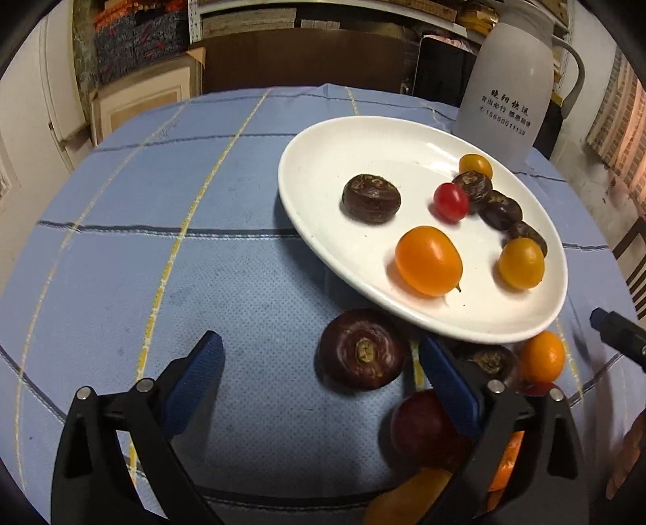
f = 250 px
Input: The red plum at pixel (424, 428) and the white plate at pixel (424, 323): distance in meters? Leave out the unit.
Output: 0.045
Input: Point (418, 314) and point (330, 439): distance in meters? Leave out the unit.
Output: 0.073
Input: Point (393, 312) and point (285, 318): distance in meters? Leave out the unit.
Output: 0.061
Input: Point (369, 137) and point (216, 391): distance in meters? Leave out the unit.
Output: 0.259
